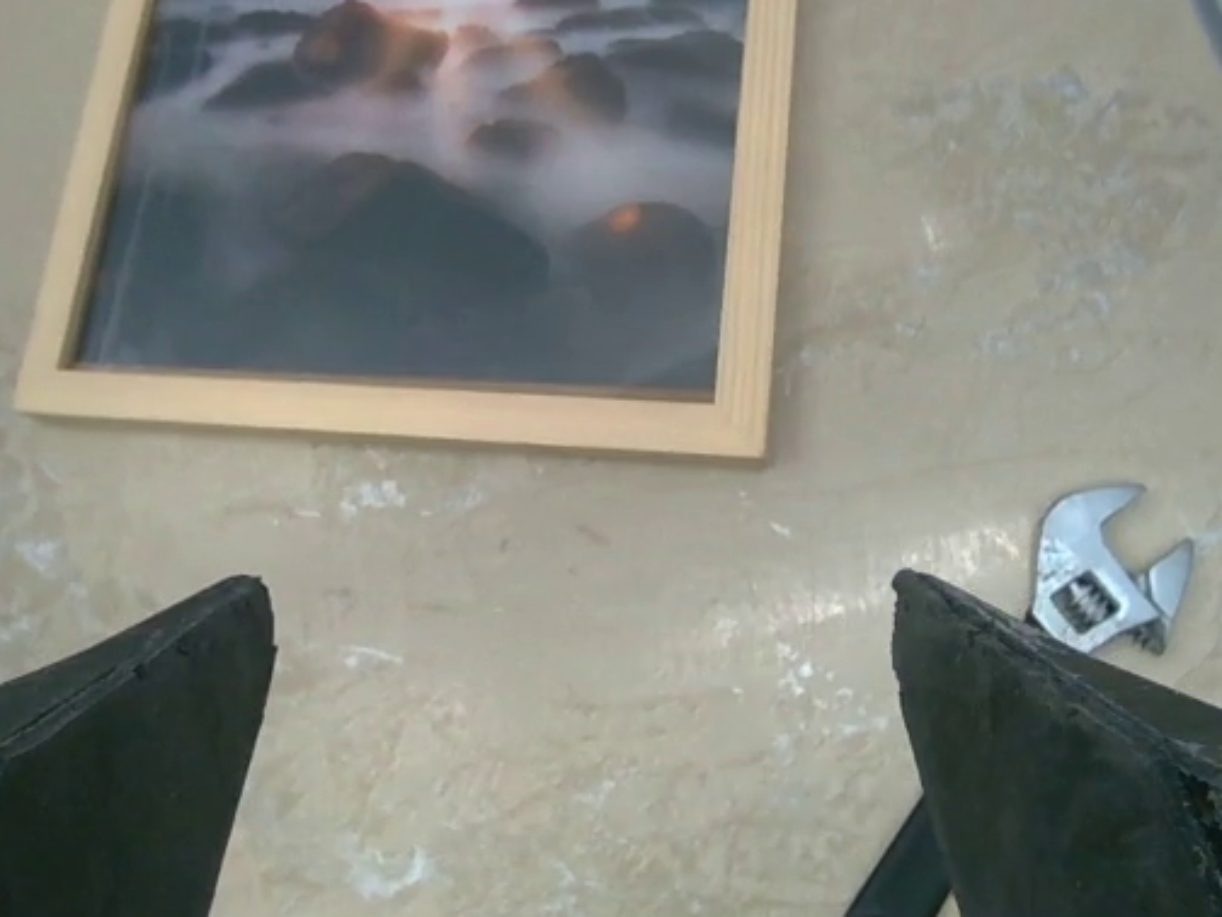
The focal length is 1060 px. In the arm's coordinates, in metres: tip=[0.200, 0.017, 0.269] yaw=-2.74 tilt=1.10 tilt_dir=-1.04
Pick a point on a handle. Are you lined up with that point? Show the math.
Handle: at (895, 903)
Spot straight below the gripper: (751, 673)
Error right in the picture ≈ 0.046 m
Error up in the picture ≈ -0.077 m
Picture right, in the arm's axes = (cos(yaw), sin(yaw)) = (cos(-2.74), sin(-2.74)) = (-0.920, -0.391)
Picture up, in the arm's axes = (-sin(yaw), cos(yaw)) = (0.391, -0.920)
Move = error right × picture right + error up × picture up = 0.046 × (-0.920, -0.391) + (-0.077) × (0.391, -0.920) = (-0.072, 0.053) m
New position = tip + move = (0.200, 0.017) + (-0.072, 0.053) = (0.128, 0.070) m
Distance to move = √((-0.072)² + 0.053²) = 0.089 m
Lined up (within 0.02 m)? 0.089 ≥ 0.02, so no
